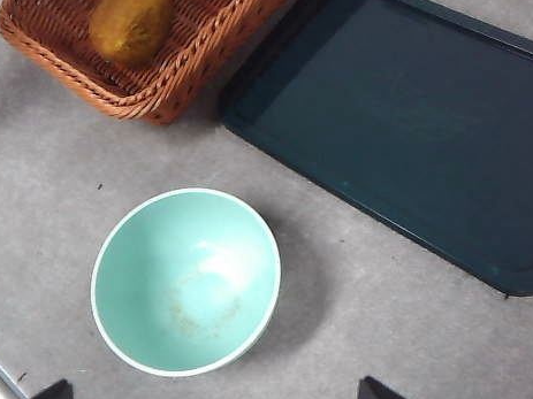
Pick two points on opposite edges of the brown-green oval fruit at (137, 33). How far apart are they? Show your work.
True size ~ 6.4 cm
Endpoints: (89, 33), (167, 33)
Apparent size = 167 - 89 = 78 px
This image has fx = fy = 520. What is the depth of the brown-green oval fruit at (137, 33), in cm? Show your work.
Depth = focal length * true size / apparent size = 520 * 6.4 / 78 = 42.7 cm
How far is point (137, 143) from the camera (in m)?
0.425
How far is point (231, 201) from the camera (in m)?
0.323
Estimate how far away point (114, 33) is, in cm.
41.3
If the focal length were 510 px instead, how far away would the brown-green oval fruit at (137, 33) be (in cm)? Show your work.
Depth = focal length * true size / apparent size = 510 * 6.4 / 78 = 41.8 cm
